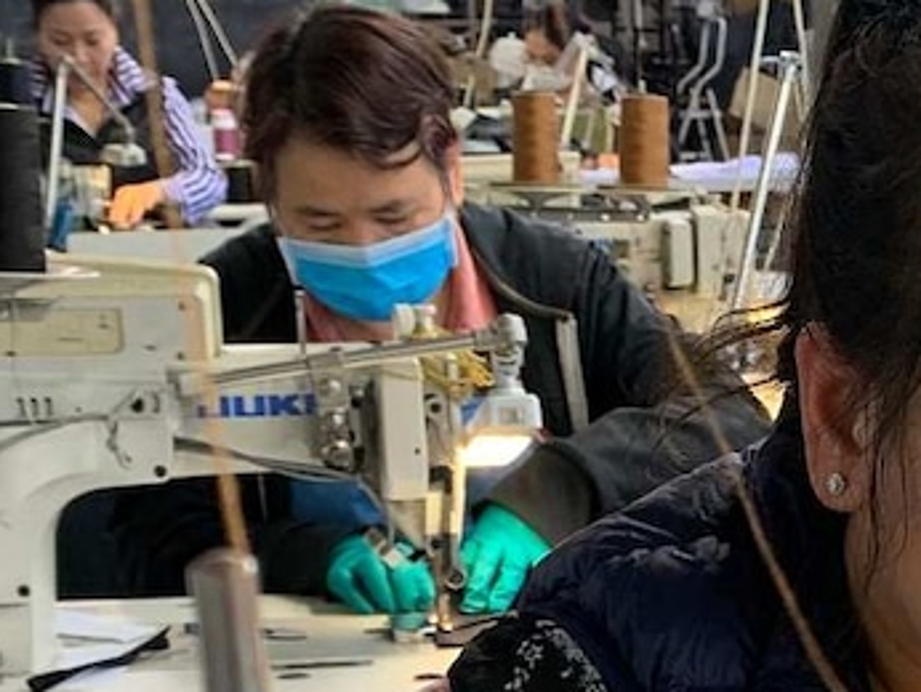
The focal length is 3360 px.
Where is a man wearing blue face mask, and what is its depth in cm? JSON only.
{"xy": [448, 262], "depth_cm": 320.0}
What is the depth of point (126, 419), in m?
2.756
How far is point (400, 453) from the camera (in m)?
2.822
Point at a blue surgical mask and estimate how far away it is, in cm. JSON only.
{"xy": [373, 270], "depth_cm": 317.6}
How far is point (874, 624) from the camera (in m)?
2.035
